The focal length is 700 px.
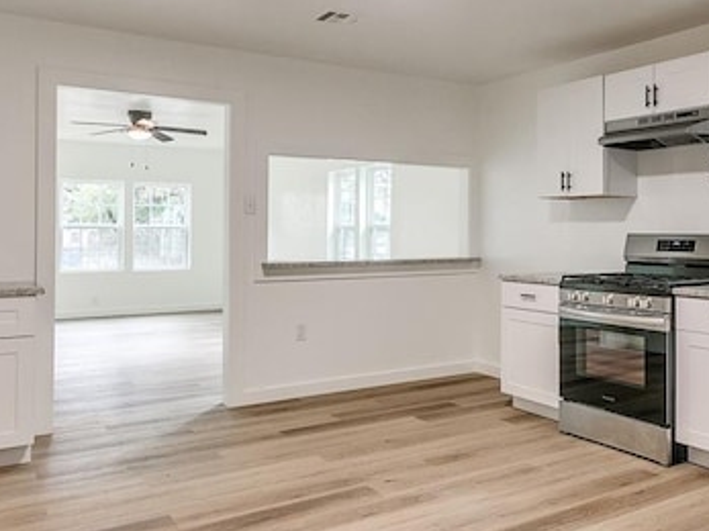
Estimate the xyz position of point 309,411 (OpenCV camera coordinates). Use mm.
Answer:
(-284, 955, 4745)

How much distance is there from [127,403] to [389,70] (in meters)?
3.07

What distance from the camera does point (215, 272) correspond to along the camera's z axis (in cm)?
1092

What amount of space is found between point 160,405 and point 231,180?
1.61 meters

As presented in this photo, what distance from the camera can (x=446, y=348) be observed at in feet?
19.0

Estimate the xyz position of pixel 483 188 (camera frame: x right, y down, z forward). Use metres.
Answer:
(1.09, -0.65, 5.80)

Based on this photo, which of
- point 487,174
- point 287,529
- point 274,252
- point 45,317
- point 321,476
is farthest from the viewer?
point 274,252

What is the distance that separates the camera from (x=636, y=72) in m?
4.01

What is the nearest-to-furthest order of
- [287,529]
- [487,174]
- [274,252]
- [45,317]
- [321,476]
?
[287,529] < [321,476] < [45,317] < [487,174] < [274,252]

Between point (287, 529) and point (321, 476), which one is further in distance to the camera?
point (321, 476)

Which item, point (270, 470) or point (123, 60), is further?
point (123, 60)

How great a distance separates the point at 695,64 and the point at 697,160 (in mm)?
654

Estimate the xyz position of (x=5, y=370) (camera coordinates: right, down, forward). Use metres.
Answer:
(-1.73, 0.51, 3.68)

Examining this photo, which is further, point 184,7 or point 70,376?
point 70,376

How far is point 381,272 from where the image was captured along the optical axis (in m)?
5.44

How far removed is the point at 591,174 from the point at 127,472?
3178 mm

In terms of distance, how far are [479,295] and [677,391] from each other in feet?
7.96

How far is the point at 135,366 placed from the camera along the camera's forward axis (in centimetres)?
639

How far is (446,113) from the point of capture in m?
5.68

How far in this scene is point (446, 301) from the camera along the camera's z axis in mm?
5739

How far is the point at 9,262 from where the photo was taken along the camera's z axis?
4184 millimetres

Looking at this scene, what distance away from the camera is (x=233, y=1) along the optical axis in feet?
12.3

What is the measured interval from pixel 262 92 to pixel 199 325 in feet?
15.7
